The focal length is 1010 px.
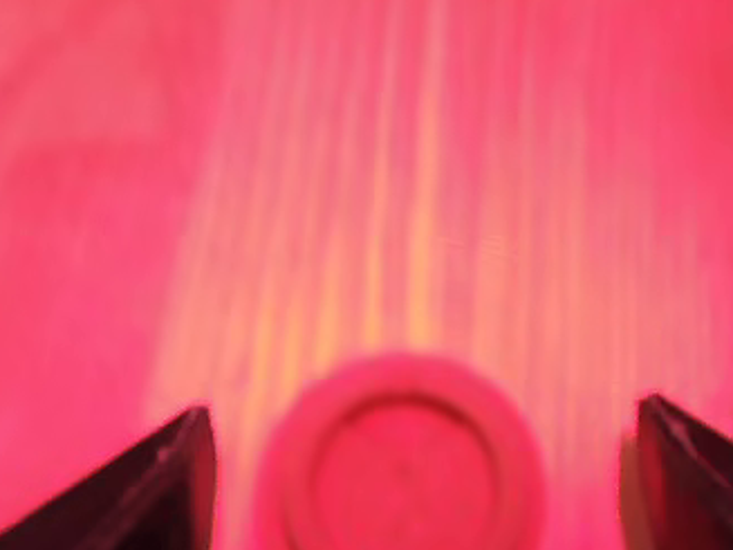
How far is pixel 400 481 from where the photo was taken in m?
0.112

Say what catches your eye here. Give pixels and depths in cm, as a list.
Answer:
- capsule [402,497]: 11.1 cm

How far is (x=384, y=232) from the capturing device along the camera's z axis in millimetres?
152

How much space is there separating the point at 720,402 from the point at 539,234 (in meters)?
0.035

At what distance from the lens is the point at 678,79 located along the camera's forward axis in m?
0.163

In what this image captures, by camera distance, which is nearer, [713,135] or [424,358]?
[424,358]

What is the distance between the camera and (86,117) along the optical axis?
6.19 inches

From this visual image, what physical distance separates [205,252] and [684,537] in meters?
0.077

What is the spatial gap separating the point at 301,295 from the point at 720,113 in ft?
0.241

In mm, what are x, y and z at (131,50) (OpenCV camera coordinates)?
(-38, -36, 162)

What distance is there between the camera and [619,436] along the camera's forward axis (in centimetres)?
14.2

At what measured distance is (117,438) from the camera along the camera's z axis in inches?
5.51

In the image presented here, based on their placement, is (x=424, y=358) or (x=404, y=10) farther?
(x=404, y=10)

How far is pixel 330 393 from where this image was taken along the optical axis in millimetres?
114

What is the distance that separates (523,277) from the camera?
0.492 feet

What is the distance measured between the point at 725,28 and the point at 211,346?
99mm

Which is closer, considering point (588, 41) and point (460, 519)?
point (460, 519)

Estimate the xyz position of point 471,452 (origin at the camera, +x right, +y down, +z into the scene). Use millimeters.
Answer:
(12, 20, 114)
